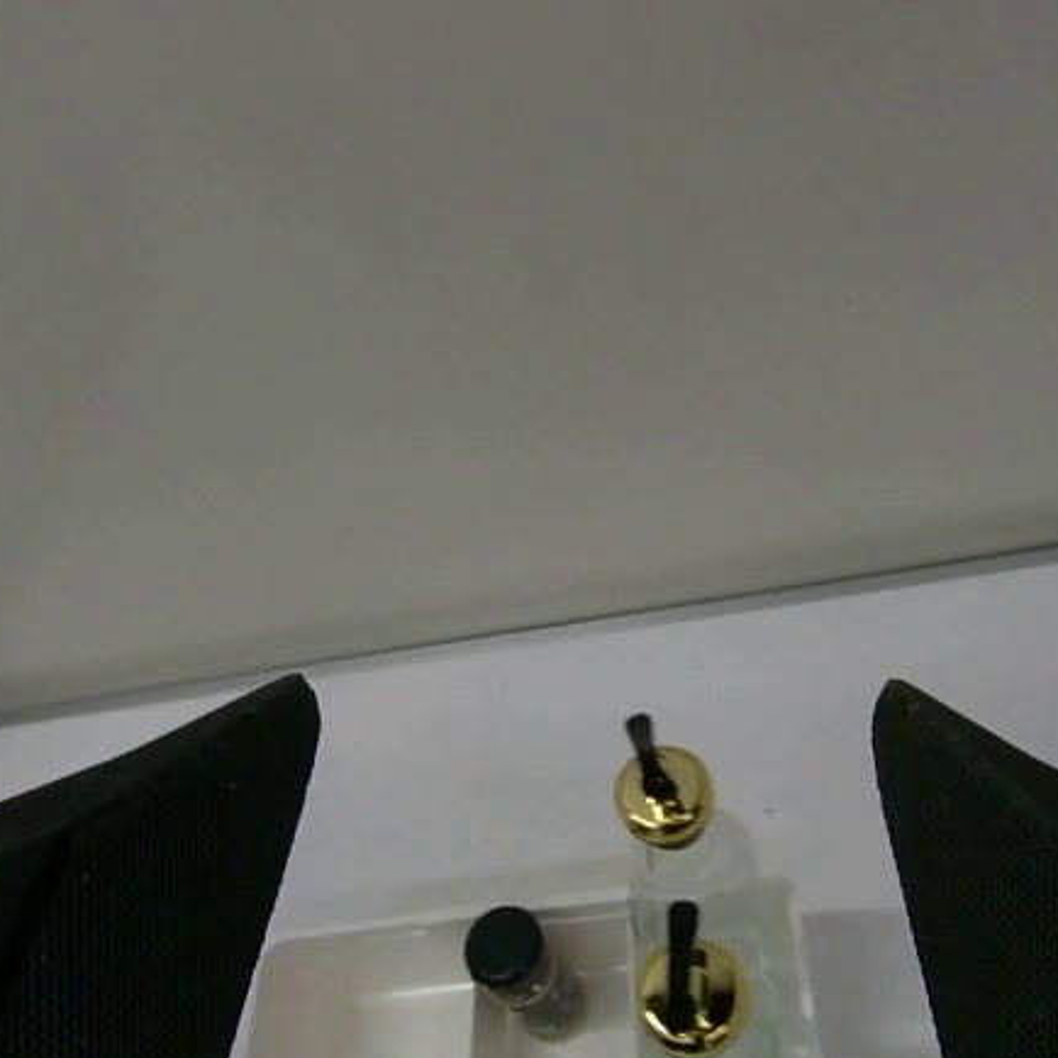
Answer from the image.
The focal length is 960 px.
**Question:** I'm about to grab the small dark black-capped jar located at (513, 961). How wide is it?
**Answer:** about 3.6 centimeters

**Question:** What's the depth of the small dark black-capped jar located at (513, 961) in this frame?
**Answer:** about 46.8 centimeters

